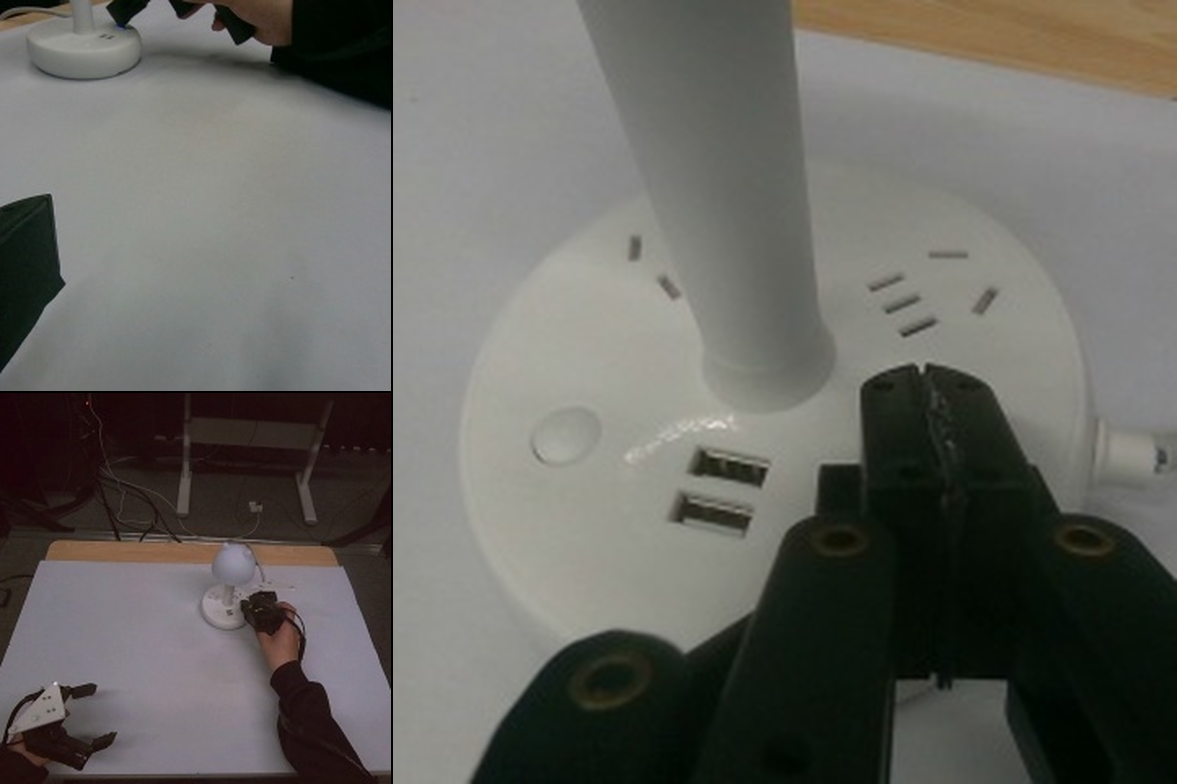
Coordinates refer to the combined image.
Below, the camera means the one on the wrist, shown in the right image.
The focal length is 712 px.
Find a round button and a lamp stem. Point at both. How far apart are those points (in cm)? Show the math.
Round button: at (564, 436), depth ≈ 12.4 cm
Lamp stem: at (714, 197), depth ≈ 9.0 cm
Gap across the image ≈ 4.6 cm
Depth gap = 12.4 - 9.0 = 3.4 cm
Straight-line distance = √(gap across the image² + depth gap²) = √(4.6² + 3.4²) = 5.7 cm
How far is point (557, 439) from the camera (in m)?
0.124
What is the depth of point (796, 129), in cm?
9.0
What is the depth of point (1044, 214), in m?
0.192
